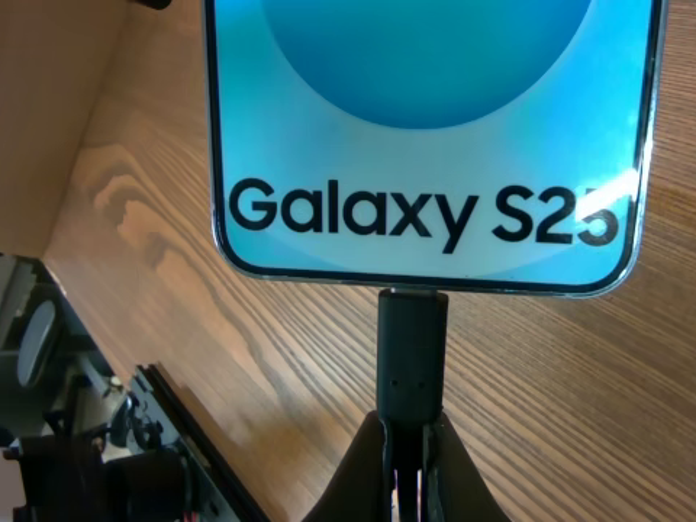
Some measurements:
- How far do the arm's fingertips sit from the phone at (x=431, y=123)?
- Something like 6.0 centimetres.
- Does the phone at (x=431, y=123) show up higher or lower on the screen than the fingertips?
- The phone at (x=431, y=123) is higher in the picture.
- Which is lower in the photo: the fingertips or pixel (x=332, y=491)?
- In the photo, pixel (x=332, y=491) appears lower than the fingertips.
